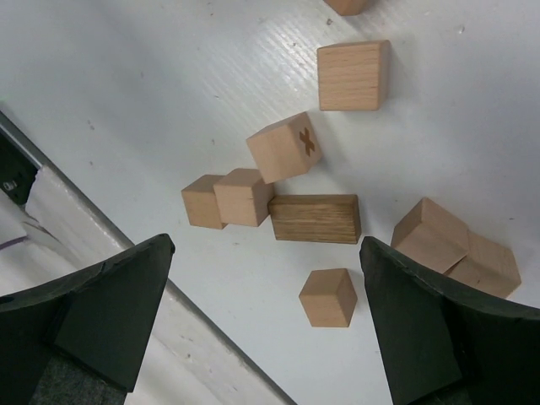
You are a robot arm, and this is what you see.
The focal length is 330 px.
[INFO] the darker oblong block left-right relation to gripper: right
[INFO] axial distance tip to the darker oblong block: 5.0 centimetres
[INFO] distance from camera to the cross: 18.7 centimetres
